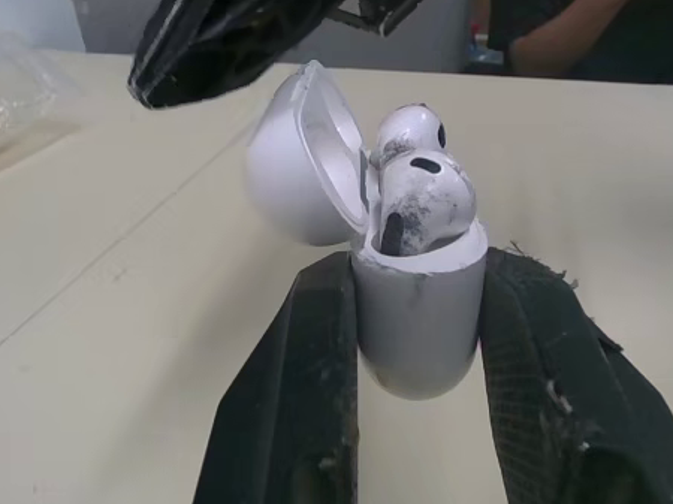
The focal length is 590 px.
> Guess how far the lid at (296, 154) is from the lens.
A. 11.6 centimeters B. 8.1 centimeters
B
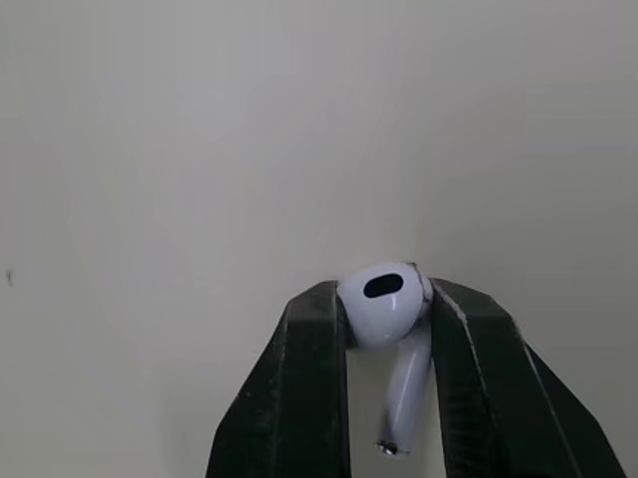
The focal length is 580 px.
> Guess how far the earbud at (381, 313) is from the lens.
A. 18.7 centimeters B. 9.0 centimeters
B
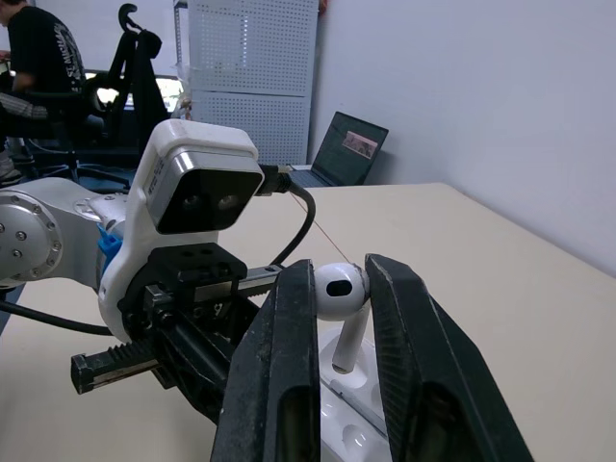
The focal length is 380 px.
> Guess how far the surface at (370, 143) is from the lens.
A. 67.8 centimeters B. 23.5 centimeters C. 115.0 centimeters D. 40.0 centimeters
C
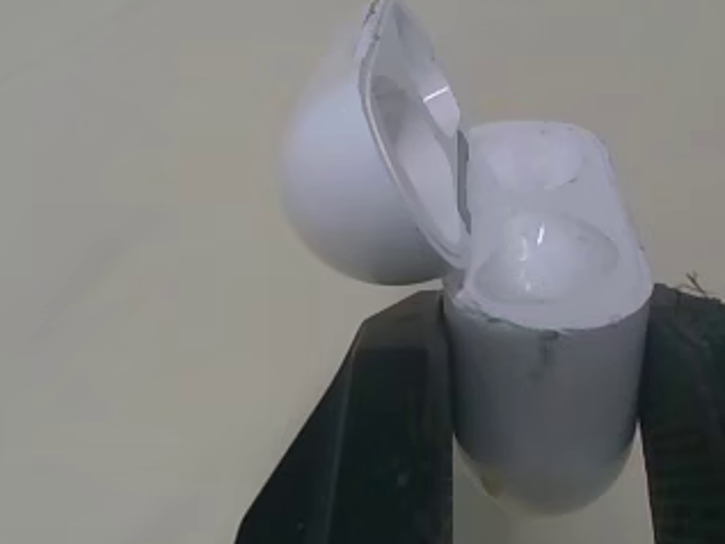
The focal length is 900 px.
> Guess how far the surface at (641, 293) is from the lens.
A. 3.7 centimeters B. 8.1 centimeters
B
